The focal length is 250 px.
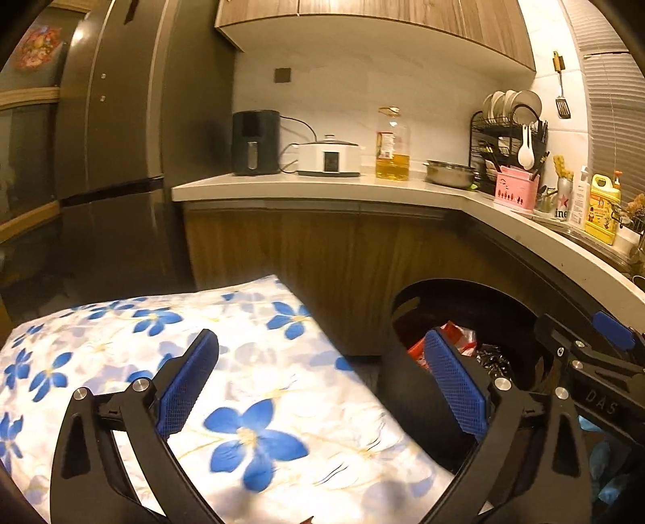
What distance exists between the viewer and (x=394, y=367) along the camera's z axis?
0.23 meters

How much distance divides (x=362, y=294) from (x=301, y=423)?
2.256 ft

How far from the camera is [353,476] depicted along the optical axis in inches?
6.06

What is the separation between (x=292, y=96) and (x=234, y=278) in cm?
94.8

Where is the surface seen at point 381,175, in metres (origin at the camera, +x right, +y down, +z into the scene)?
(0.268, -0.388, 1.027)

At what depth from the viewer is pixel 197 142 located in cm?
83.4

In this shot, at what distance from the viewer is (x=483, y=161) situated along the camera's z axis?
1047 mm

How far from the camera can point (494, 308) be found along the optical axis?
31.2 centimetres

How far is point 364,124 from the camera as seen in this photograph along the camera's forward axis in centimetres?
111.5

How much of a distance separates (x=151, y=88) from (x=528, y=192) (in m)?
1.21

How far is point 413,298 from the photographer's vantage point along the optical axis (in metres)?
0.34

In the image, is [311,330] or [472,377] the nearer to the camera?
[472,377]

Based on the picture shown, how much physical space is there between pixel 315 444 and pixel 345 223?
66.1cm

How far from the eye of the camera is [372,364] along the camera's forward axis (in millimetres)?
1024

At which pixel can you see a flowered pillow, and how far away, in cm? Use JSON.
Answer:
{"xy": [250, 403], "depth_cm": 22.3}

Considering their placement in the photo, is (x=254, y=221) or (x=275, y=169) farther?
(x=275, y=169)

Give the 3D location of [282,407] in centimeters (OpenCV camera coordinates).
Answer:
(-4.0, 14.9, 22.6)

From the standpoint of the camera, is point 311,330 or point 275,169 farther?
point 275,169
